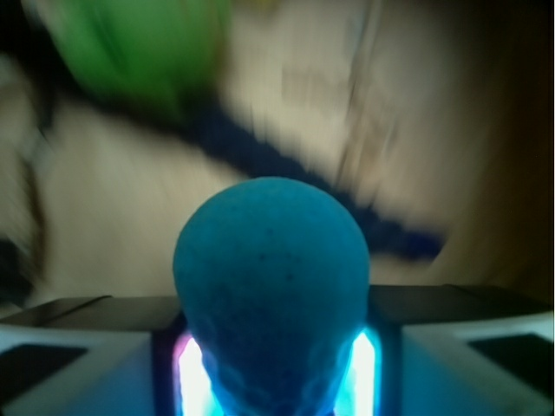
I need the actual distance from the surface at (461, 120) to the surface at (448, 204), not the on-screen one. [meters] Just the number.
0.035
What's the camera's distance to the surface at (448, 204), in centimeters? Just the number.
11.1
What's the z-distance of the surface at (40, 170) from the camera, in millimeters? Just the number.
104
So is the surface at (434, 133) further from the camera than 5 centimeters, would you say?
yes
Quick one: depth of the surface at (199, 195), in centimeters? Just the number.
11.0
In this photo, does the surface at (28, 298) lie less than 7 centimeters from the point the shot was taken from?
no
